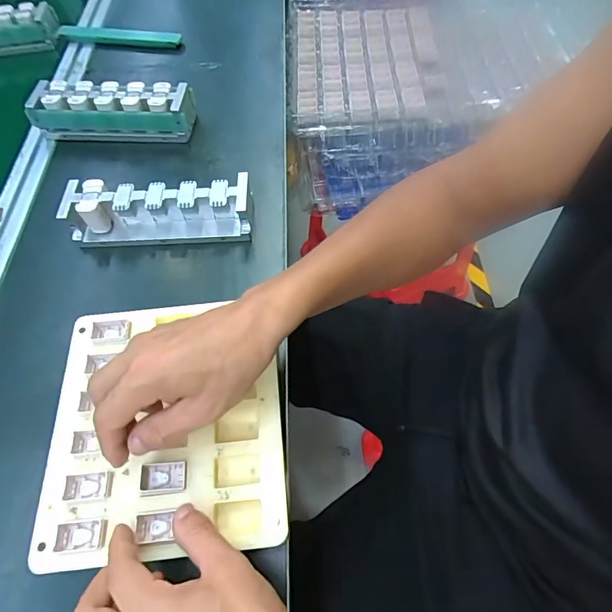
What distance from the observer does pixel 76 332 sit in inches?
14.51

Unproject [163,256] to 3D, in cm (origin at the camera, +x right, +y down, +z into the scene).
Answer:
(-15.5, -5.3, 44.9)

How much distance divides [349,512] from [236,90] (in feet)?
1.941

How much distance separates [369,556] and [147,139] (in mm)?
561

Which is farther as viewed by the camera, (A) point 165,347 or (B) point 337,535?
(B) point 337,535

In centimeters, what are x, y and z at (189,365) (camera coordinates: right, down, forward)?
(-7.3, 3.7, 25.9)

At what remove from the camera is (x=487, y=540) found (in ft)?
1.288

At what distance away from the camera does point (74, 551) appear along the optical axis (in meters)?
0.285

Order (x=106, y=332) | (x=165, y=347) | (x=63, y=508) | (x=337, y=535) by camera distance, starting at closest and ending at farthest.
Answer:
(x=165, y=347), (x=63, y=508), (x=106, y=332), (x=337, y=535)

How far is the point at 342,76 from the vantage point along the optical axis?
2.362 feet

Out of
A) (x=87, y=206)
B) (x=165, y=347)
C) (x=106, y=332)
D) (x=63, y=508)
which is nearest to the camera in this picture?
(x=165, y=347)

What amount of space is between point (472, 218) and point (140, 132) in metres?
0.418

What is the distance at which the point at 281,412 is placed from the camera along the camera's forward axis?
1.080ft

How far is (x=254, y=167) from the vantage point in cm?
49.8

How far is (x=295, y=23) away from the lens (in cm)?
80.9

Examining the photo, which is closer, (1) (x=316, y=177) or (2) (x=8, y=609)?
(2) (x=8, y=609)

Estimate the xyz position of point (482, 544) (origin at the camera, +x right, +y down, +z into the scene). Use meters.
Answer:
(0.170, 0.231, 0.399)

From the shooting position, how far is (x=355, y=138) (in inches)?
26.01

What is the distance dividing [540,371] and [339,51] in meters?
0.682

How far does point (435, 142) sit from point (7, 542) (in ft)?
2.329

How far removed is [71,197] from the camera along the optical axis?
423mm

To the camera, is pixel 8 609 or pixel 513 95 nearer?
pixel 8 609

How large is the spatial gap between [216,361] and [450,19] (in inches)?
33.78
